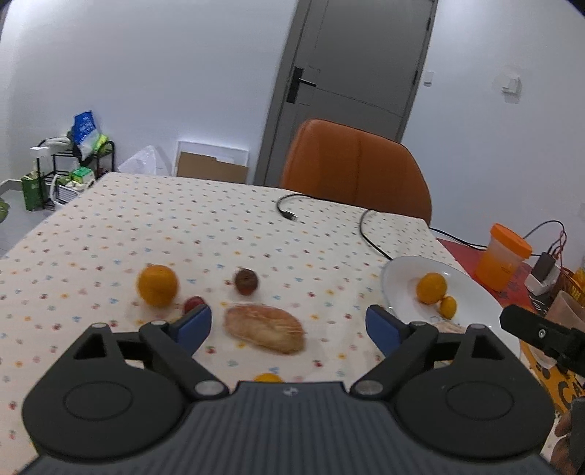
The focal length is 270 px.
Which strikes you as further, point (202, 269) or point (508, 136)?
point (508, 136)

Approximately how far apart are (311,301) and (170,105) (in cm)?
163.7

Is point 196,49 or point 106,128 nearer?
point 196,49

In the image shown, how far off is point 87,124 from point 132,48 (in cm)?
56.0

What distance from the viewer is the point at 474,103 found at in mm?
957

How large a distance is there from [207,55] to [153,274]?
63.27 inches

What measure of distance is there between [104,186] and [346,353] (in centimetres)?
46.0

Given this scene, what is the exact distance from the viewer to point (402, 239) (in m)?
0.481

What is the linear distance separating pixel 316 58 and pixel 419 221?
4.299 ft

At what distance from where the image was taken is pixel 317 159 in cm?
60.6

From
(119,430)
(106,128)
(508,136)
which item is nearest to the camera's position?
(119,430)

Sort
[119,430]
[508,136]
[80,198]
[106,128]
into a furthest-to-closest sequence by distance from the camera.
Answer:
[106,128]
[508,136]
[80,198]
[119,430]

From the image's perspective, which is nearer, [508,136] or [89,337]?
[89,337]

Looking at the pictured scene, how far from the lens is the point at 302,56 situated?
133.3cm

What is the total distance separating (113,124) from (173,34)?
2.309ft

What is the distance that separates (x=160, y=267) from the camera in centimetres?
22.0

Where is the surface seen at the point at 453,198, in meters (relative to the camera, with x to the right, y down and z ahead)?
(0.785, -0.219, 1.127)

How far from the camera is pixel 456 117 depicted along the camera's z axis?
1.106 m

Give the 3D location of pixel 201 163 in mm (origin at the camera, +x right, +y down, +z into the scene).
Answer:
(-548, -493, 1559)

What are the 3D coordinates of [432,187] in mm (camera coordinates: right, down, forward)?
(764, -303, 1302)

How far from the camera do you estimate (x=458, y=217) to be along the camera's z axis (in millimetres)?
1086

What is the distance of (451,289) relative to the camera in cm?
33.2

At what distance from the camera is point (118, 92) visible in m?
1.286
